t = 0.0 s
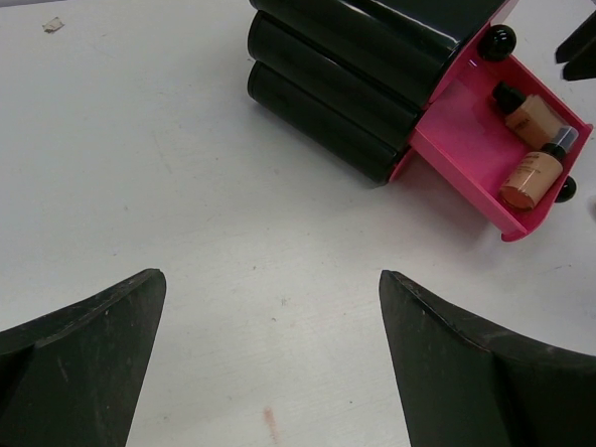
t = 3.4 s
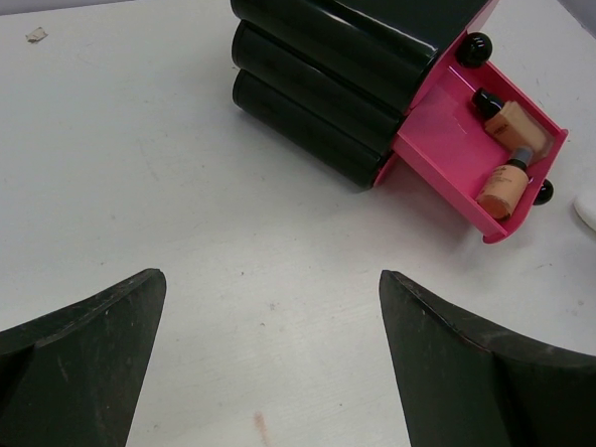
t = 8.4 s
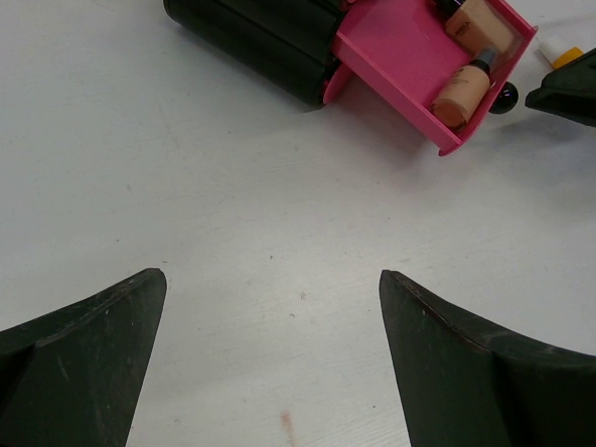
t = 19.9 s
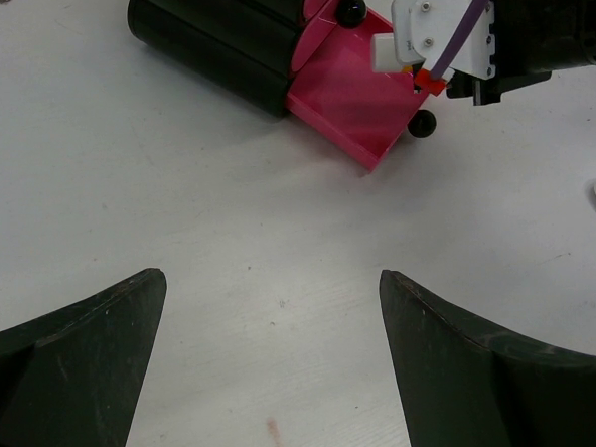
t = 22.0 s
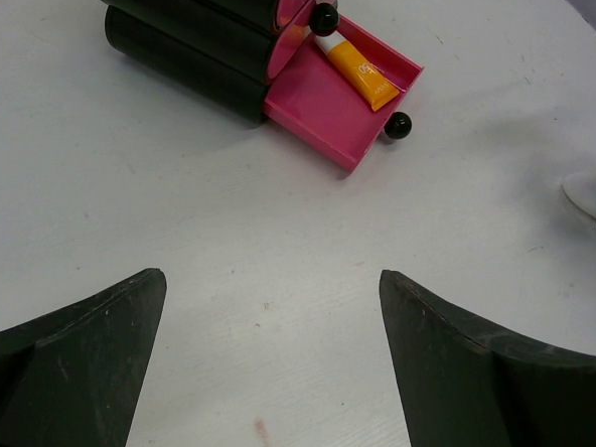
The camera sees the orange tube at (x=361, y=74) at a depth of 46.7 cm.
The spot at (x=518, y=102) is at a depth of 53.6 cm.
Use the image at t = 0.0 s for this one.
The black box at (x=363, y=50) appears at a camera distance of 32.9 cm.
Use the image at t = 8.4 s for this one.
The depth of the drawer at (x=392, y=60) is 37.4 cm.
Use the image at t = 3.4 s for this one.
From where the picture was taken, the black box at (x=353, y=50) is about 32.9 cm away.
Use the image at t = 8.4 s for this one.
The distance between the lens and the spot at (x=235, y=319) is 33.6 cm.
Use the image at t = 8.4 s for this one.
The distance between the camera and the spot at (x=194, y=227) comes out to 36.2 cm.
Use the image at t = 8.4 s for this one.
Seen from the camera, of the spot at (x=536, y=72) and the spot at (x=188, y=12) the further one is the spot at (x=536, y=72).
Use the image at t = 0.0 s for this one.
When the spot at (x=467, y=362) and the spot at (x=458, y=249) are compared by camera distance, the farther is the spot at (x=458, y=249).
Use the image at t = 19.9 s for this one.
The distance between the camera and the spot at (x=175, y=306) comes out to 34.2 cm.
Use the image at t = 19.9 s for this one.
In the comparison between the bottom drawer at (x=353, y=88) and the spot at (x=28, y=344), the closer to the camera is the spot at (x=28, y=344).
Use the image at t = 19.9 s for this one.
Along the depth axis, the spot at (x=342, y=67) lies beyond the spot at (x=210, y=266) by 11.2 cm.
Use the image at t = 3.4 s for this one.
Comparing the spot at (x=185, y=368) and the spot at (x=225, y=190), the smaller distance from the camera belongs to the spot at (x=185, y=368).
